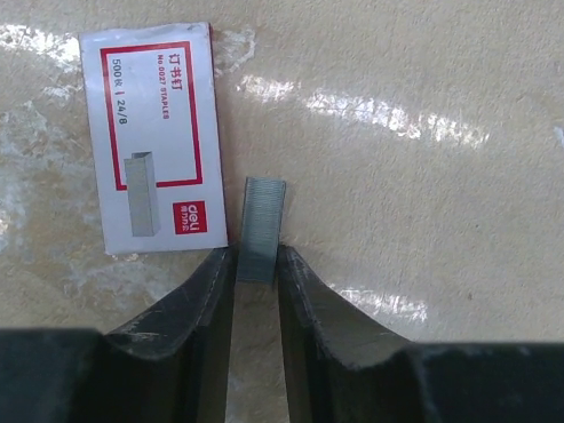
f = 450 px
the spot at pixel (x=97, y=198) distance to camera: 5.8 inches.
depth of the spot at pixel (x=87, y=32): 5.4 inches.
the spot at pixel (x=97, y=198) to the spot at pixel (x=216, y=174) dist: 1.7 inches.
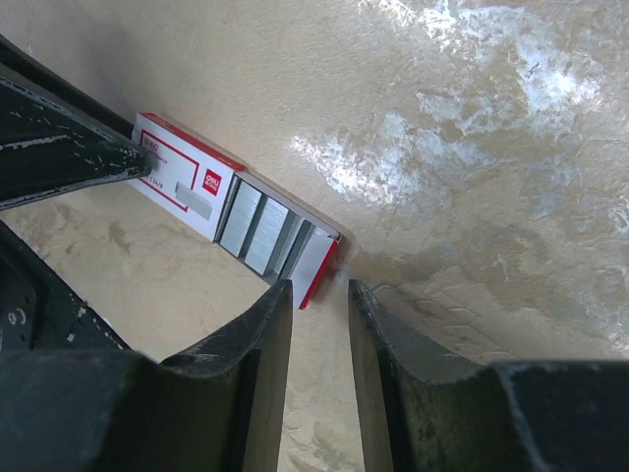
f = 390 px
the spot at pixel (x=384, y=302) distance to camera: 6.4 inches.
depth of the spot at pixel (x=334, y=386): 7.3 inches.
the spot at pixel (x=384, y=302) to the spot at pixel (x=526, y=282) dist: 2.2 inches.
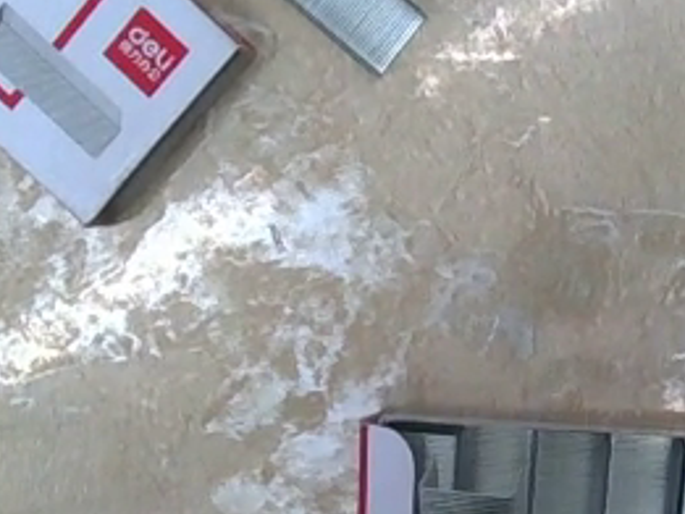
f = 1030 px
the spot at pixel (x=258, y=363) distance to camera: 7.3 inches.
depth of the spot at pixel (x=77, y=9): 6.9 inches.
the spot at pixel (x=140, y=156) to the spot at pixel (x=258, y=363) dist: 1.6 inches.
